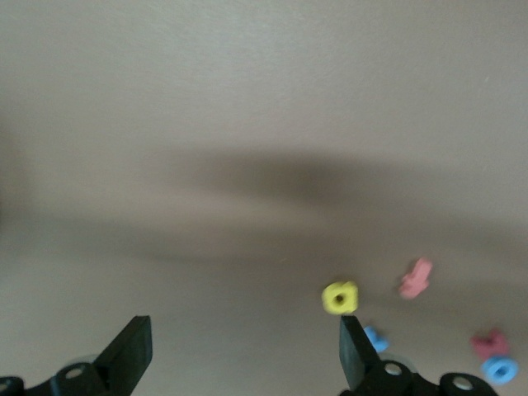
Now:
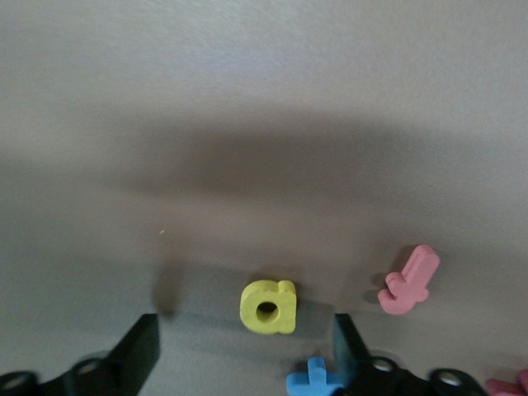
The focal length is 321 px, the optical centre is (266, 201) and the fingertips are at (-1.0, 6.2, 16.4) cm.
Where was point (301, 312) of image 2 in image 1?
[361, 297]
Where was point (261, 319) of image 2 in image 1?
[336, 305]
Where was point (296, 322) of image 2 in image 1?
[358, 303]
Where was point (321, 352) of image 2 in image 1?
[373, 322]
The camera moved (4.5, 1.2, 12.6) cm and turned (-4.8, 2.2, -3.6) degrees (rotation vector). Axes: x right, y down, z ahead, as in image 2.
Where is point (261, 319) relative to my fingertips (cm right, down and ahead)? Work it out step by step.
Match in image 1: (336, 305)
Lens distortion: small
Without the rotation = (336, 305) rotated by (4.8, -2.2, 3.6) degrees = (316, 279)
Disparity in x = 316 - 261 = 55 px
Pixels from centre = 316 - 266 = 50 px
Depth = (focal length * move right - pixels from centre * move ahead) / disparity = (321 * 4.5 - 50 * 12.6) / 55 = (1444.5 - 630) / 55 = 814.5 / 55 = 14.8 cm
Right of the camera = (x - centre x) * depth / focal length = (261 - 266) * 14.8 / 321 = -0.2 cm
Down from the camera = (y - centre y) * depth / focal length = (319 - 201) * 14.8 / 321 = 5.4 cm
From the fingertips = (right, down, depth) - fingertips = (-0.2, 5.4, 14.8) - (-1.0, 6.2, 16.4) = (0.8, -0.8, -1.6) cm
Is that point where the fingertips would close? yes
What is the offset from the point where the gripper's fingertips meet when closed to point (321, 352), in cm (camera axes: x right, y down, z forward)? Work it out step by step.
Match in image 1: (373, 322)
Lens distortion: small
Without the rotation = (373, 322) rotated by (4.8, -2.2, 3.6) degrees = (350, 297)
Disparity in y = 297 - 352 = -55 px
Pixels from centre = 297 - 201 = 96 px
Depth = (focal length * move down - pixels from centre * move ahead) / disparity = (321 * 1.2 - 96 * 12.6) / (-55) = (385.2 - 1209.6) / (-55) = -824.4 / (-55) = 15.0 cm
Right of the camera = (x - centre x) * depth / focal length = (321 - 266) * 15.0 / 321 = 2.6 cm
Down from the camera = (y - centre y) * depth / focal length = (352 - 201) * 15.0 / 321 = 7.1 cm
From the fingertips = (right, down, depth) - fingertips = (2.6, 7.1, 15.0) - (-1.0, 6.2, 16.4) = (3.6, 0.9, -1.4) cm
Is that point where the fingertips would close? maybe
